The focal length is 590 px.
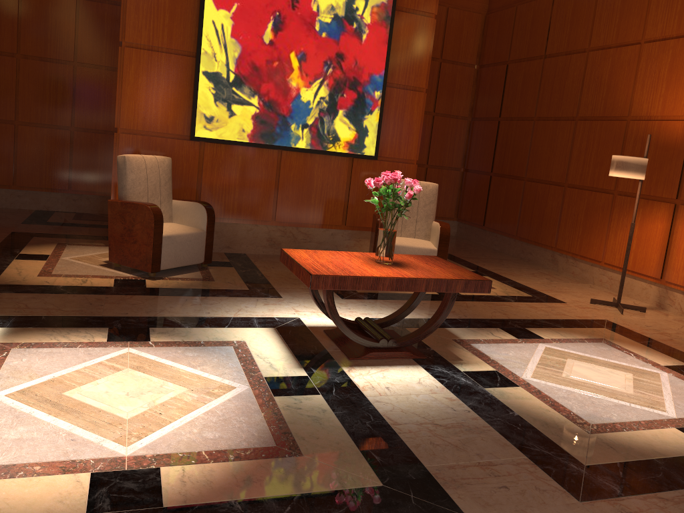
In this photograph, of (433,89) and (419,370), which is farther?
(433,89)

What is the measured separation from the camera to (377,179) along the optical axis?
141 inches

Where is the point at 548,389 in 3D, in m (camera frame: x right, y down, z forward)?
(1.19, 0.90, 3.41)

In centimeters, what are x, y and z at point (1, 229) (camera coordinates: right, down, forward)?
(-351, -3, 611)

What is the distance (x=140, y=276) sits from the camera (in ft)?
15.9

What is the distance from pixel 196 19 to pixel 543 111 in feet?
14.8

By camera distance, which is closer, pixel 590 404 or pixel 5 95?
pixel 590 404

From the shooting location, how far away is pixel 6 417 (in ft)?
7.97

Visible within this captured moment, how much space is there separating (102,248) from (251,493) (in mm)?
4224

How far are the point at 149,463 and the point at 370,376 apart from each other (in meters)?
1.40

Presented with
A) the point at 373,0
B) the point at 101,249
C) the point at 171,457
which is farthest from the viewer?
the point at 373,0

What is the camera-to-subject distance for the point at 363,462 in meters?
2.39

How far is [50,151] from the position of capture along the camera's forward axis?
7.44 metres

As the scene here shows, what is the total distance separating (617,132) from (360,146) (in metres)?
2.82

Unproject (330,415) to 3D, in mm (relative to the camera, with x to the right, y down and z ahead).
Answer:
(-55, 855, 2766)

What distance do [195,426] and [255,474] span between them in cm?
44

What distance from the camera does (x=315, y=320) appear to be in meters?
4.22

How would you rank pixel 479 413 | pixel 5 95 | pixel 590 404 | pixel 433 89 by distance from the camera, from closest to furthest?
1. pixel 479 413
2. pixel 590 404
3. pixel 5 95
4. pixel 433 89

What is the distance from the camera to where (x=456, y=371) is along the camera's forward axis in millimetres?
3521

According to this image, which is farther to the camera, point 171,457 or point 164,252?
point 164,252

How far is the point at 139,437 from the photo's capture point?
2.38 m

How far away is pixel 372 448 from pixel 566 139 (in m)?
5.77

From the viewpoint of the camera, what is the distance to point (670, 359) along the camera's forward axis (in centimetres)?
425
